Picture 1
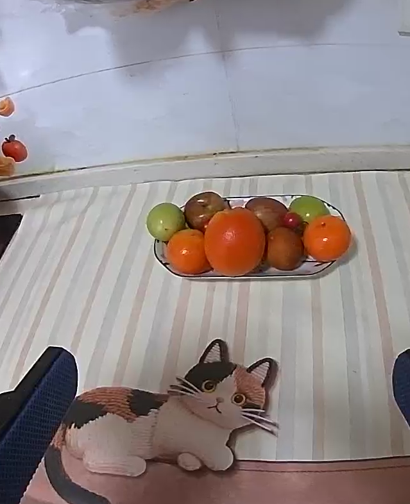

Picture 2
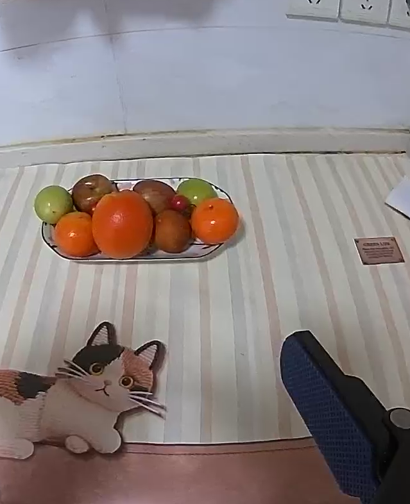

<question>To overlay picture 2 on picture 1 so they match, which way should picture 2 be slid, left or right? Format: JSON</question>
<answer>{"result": "right"}</answer>
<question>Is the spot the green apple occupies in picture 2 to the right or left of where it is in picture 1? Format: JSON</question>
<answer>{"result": "left"}</answer>
